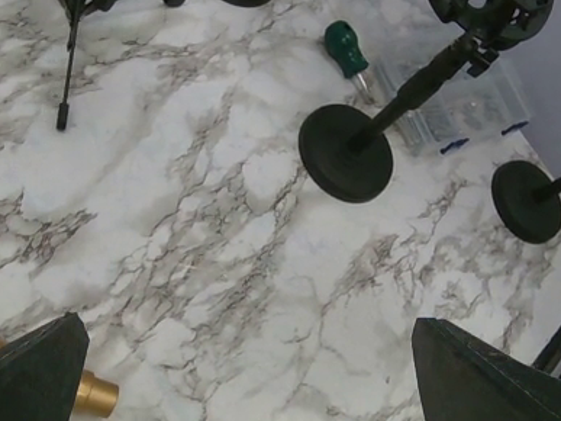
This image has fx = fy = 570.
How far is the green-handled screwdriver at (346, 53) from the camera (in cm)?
61.6
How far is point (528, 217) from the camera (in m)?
0.687
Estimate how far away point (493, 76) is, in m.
0.701
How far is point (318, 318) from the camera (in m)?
0.523
